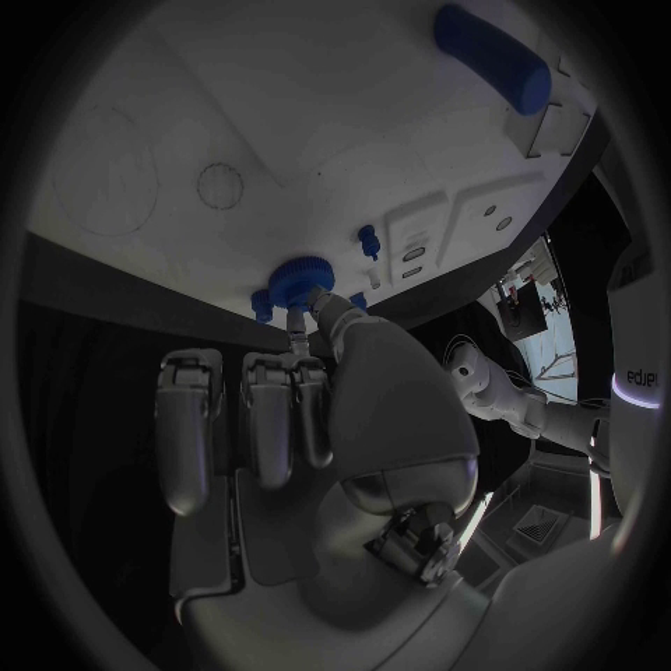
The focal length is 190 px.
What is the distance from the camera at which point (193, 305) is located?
0.497 ft

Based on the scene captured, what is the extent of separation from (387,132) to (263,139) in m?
0.06

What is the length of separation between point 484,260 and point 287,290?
0.33m

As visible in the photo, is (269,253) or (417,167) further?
(269,253)

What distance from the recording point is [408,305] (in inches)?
14.63

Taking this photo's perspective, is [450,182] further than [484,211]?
No

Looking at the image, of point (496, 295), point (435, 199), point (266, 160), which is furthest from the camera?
point (496, 295)

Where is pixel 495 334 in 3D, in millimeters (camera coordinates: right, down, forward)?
(1289, 2, 1137)

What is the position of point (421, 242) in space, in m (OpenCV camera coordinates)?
(0.084, -0.068, 0.155)

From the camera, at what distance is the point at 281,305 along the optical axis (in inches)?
6.47

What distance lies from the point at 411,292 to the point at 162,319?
0.35 meters

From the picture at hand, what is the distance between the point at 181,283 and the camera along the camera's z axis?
0.12 metres

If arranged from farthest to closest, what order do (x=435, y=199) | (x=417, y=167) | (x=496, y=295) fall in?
1. (x=496, y=295)
2. (x=435, y=199)
3. (x=417, y=167)

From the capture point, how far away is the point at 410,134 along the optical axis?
7.2cm

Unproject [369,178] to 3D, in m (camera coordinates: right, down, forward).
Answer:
(0.023, -0.074, 0.095)

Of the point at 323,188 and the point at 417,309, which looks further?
the point at 417,309

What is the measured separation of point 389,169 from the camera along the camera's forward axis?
9.1 cm

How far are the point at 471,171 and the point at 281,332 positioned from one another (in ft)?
0.93

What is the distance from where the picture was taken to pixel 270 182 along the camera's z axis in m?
0.08

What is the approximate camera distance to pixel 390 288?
0.26 meters

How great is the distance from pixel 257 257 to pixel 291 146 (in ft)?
0.26

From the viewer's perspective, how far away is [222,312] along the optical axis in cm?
18.3

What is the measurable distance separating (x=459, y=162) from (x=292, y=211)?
11.6 centimetres
